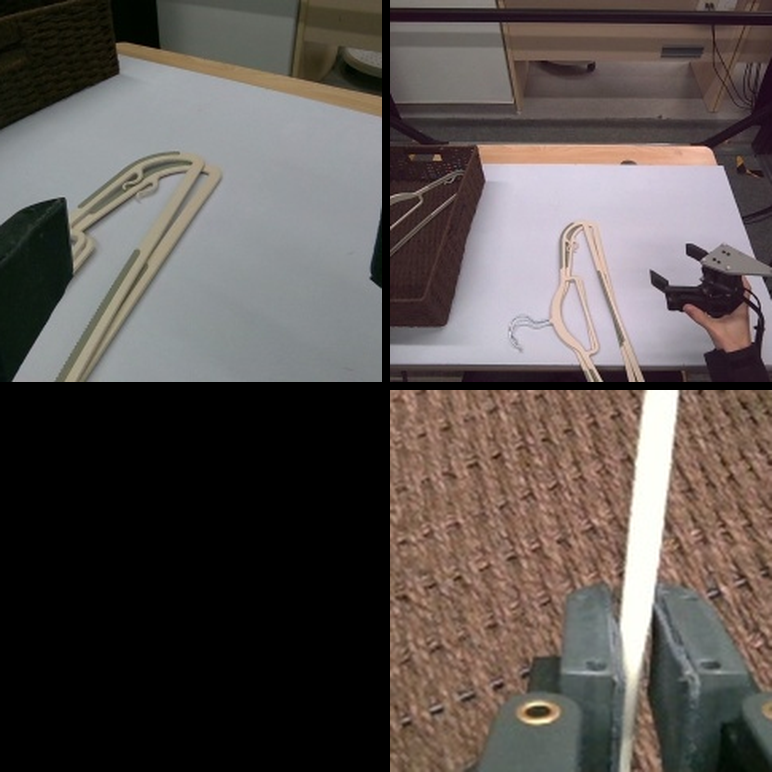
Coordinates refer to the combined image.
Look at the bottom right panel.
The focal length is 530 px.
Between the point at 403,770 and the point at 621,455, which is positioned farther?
the point at 621,455

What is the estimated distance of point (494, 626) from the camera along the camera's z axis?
0.690ft

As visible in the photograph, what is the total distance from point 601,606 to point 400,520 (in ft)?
0.52

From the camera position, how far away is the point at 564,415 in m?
0.26

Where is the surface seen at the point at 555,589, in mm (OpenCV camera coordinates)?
(-11, 4, 218)

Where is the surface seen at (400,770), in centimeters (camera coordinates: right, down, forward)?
(-6.4, 6.7, 18.6)

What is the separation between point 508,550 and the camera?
0.738 feet

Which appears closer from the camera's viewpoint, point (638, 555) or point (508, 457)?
point (638, 555)

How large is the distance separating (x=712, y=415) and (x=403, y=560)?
0.521 ft

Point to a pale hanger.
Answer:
(650, 488)

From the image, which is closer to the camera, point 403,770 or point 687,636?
point 687,636

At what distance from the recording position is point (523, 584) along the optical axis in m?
0.22

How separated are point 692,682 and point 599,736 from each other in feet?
0.05

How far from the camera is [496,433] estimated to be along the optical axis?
252 millimetres

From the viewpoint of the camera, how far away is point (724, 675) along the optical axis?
0.248 ft

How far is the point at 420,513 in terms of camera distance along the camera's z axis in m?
0.23

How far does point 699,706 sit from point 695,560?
0.15 m

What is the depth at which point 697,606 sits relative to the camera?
9.7cm
